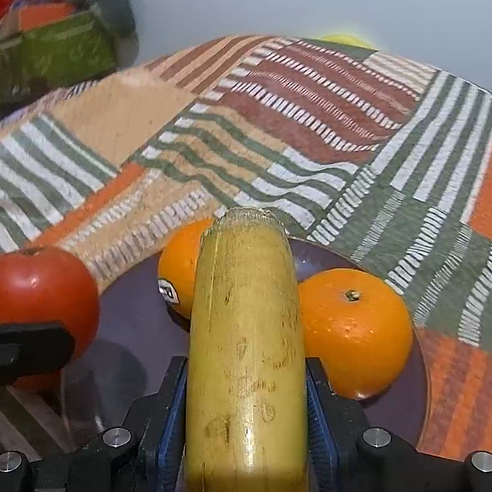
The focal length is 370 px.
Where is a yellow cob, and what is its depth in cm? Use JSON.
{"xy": [247, 476], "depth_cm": 7.8}
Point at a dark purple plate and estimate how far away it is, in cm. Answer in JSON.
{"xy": [122, 367], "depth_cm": 18.7}
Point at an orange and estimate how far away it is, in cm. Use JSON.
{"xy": [356, 324], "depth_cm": 15.3}
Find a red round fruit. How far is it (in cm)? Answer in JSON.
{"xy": [31, 284], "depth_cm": 10.8}
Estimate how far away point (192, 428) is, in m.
0.09
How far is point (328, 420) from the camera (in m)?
0.08
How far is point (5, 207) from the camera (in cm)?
26.7
